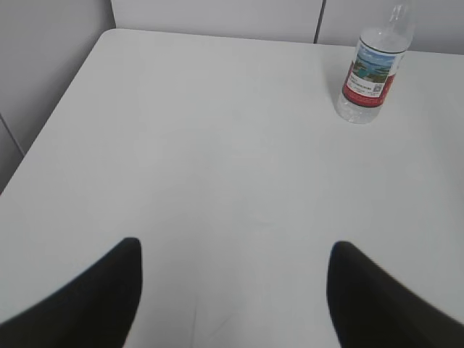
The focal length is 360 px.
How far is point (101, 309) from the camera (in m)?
0.084
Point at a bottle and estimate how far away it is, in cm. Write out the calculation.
Position in the image: (382, 46)
Edges: (356, 49), (397, 68)
Size in pixels = √((397 - 356)² + (68 - 49)²) = 45 px
Physical size ≈ 5.9 cm
Distance from the camera = focal length × physical size / size in pixels = 360 × 5.9 / 45 = 47.2 cm
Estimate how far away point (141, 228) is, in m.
0.393
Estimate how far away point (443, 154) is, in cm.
49.7
